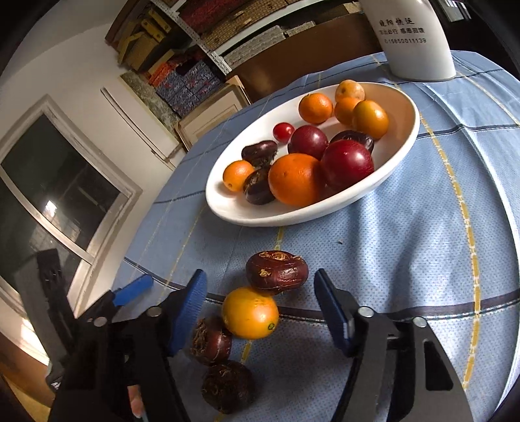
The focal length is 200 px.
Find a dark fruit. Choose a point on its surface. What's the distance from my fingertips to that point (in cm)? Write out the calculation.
Where the fingertips would meet: at (263, 276), depth ≈ 12.9 cm
Dark fruit: at (271, 271), depth ≈ 11.5 cm
Ahead = object depth - fingertip depth = 11.5 - 12.9 = -1.4 cm
Right of the fingertips ≈ 0.5 cm
Down from the fingertips ≈ -0.7 cm
Straight-line distance = √(ahead² + right² + down²) = √((-1.4)² + 0.5² + (-0.7)²) = 1.6 cm
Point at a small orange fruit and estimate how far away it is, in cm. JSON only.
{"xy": [315, 109], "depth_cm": 21.5}
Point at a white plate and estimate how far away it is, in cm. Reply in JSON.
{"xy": [231, 207], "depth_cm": 20.0}
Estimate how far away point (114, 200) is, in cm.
113.2
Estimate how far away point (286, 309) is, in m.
0.13
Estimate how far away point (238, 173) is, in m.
0.21
